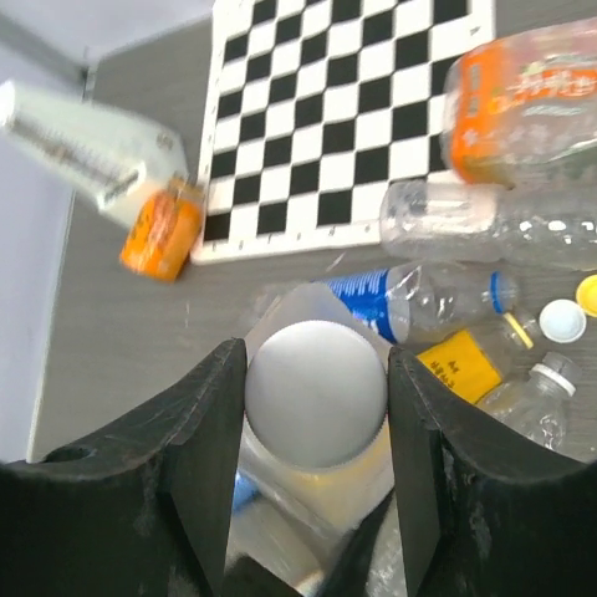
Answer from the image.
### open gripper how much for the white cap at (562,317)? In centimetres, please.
It's about 3.1cm across.

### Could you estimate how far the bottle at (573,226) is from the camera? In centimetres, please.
36.0cm or so.

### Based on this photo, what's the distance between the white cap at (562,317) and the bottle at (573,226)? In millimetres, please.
Close to 65mm.

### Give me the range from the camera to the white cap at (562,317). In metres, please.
The camera is 0.381m from the white cap at (562,317).

